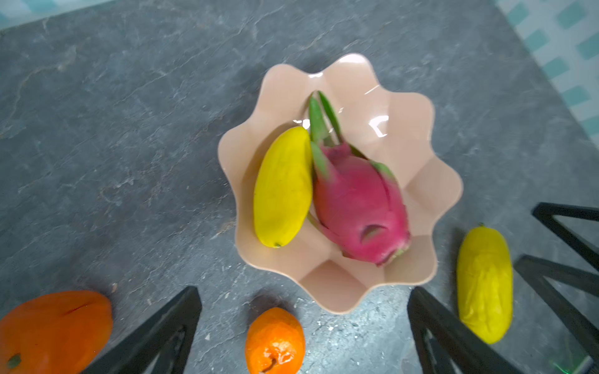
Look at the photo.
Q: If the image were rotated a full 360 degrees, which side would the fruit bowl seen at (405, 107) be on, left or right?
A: Right
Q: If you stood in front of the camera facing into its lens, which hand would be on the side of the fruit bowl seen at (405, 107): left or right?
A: Left
